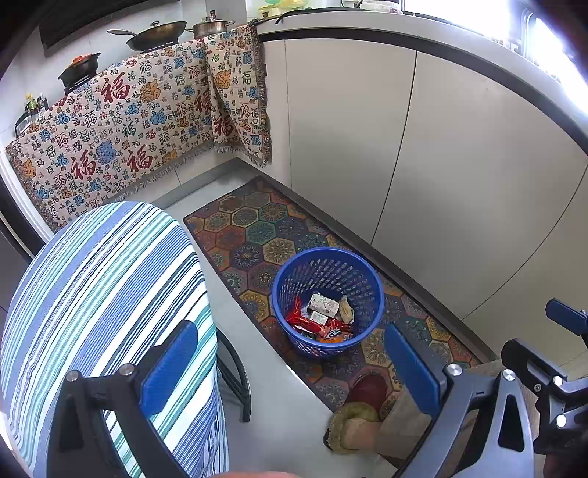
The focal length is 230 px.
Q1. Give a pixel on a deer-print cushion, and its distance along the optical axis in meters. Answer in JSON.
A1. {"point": null, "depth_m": null}

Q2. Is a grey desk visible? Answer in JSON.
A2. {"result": false}

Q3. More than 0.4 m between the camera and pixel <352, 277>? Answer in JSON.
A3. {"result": true}

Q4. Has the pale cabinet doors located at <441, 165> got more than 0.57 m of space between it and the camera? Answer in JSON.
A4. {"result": false}

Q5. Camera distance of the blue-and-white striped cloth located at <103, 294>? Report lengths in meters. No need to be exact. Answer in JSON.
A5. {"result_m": 0.25}

